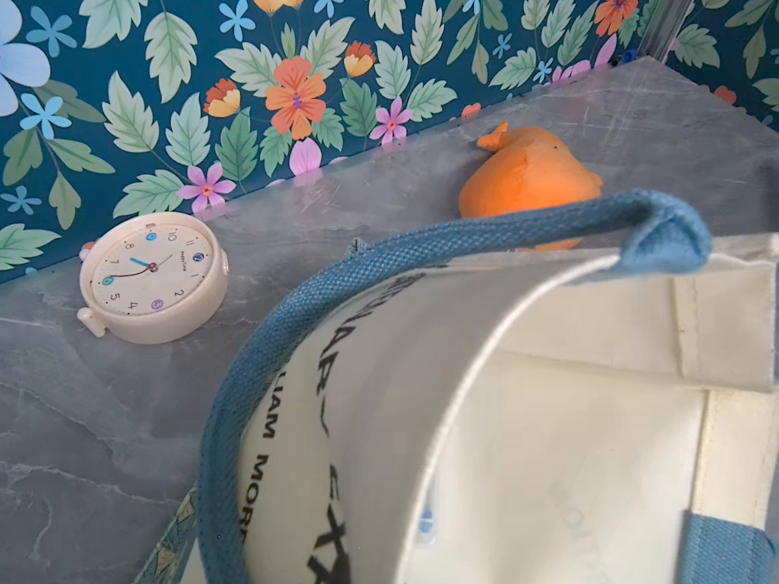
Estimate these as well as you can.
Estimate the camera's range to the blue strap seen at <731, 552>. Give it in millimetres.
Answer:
Maybe 198 mm.
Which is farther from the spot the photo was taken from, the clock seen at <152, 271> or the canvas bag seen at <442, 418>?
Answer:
Probably the clock.
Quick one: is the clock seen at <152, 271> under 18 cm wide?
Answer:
Yep.
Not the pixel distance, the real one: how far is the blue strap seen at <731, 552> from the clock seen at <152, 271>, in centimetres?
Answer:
I get 44.7 cm.
